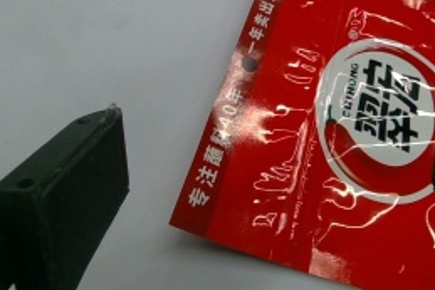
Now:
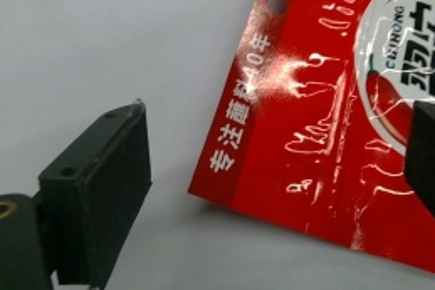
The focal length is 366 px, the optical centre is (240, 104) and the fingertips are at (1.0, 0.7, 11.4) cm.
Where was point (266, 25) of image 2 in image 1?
[239, 81]
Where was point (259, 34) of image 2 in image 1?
[234, 88]
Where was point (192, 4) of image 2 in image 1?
[178, 61]
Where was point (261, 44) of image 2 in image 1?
[235, 97]
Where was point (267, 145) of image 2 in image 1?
[238, 183]
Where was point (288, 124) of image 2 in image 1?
[256, 166]
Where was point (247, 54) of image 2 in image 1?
[223, 106]
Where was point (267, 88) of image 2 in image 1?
[239, 134]
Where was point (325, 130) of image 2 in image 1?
[288, 171]
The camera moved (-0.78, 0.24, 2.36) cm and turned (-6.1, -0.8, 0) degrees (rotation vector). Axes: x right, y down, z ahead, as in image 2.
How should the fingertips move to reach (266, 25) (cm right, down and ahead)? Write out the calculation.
In image 1: (239, 81)
Lens distortion: small
With the camera's turn undone = (239, 81) rotated by (6.1, 0.8, 0) degrees = (244, 41)
Parallax in x = 244 - 266 = -22 px
Pixels from centre = 244 - 240 = 4 px
Depth = (focal length * move right - pixels from centre * move ahead) / parallax = (366 * (-0.78) - 4 * 2.36) / (-22) = (-285.48 - 9.44) / (-22) = -294.92 / (-22) = 13.4 cm
Right of the camera = (x - centre x) * depth / focal length = (266 - 240) * 13.4 / 366 = 1.0 cm
Down from the camera = (y - centre y) * depth / focal length = (25 - 104) * 13.4 / 366 = -2.9 cm
From the fingertips = (right, down, depth) - fingertips = (1.0, -2.9, 13.4) - (1.0, 0.7, 11.4) = (0.0, -3.6, 2.0) cm
Between the fingers? no
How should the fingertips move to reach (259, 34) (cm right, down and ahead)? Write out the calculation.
In image 1: (234, 88)
Lens distortion: small
With the camera's turn undone = (234, 88) rotated by (6.1, 0.8, 0) degrees = (239, 49)
Parallax in x = 239 - 259 = -20 px
Pixels from centre = 239 - 240 = -1 px
Depth = (focal length * move right - pixels from centre * move ahead) / parallax = (366 * (-0.78) - (-1) * 2.36) / (-20) = (-285.48 - (-2.36)) / (-20) = -283.12 / (-20) = 14.2 cm
Right of the camera = (x - centre x) * depth / focal length = (259 - 240) * 14.2 / 366 = 0.7 cm
Down from the camera = (y - centre y) * depth / focal length = (34 - 104) * 14.2 / 366 = -2.7 cm
From the fingertips = (right, down, depth) - fingertips = (0.7, -2.7, 14.2) - (1.0, 0.7, 11.4) = (-0.3, -3.4, 2.8) cm
Between the fingers? no
